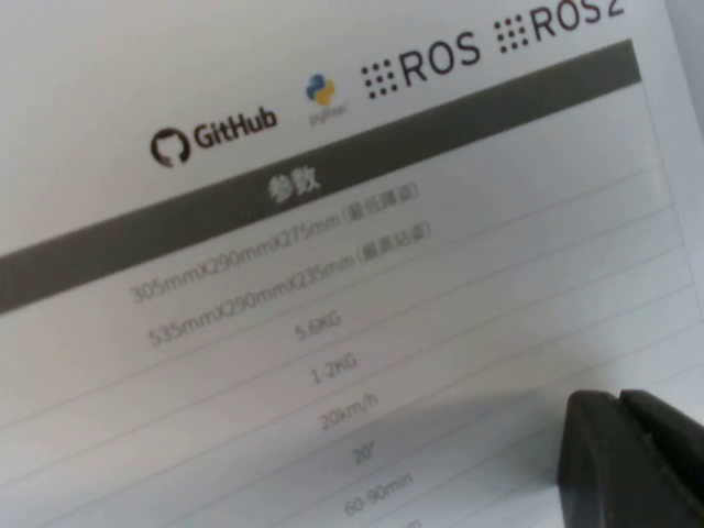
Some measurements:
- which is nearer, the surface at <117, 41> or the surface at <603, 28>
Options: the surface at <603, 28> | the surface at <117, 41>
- the surface at <117, 41>
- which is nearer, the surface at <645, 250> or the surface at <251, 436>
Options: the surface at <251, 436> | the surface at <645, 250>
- the surface at <251, 436>
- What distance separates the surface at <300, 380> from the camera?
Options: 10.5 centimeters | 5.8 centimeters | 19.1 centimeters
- 10.5 centimeters
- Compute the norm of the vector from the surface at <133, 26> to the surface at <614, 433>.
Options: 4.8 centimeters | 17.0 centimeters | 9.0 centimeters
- 9.0 centimeters
